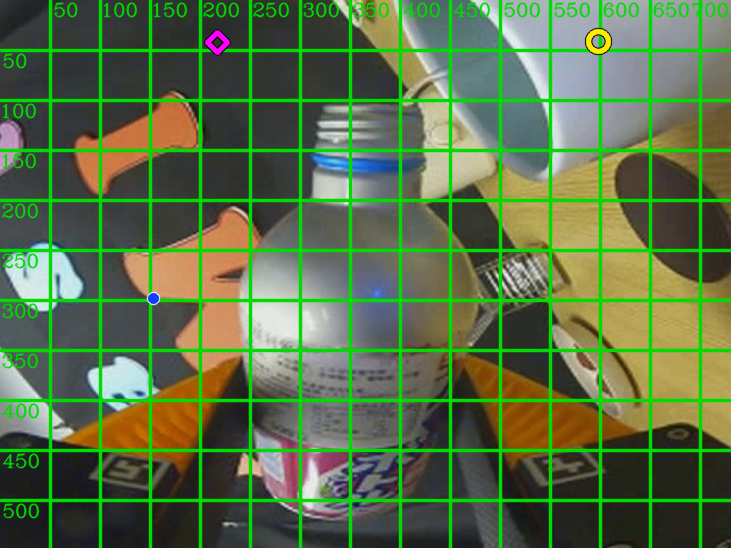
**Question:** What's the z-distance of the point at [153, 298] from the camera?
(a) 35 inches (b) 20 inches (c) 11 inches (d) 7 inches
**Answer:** a

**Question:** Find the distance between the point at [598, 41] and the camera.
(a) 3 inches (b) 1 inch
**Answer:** a

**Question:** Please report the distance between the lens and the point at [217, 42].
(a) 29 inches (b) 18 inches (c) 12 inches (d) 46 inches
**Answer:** a

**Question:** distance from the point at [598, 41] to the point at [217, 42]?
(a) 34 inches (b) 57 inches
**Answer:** a

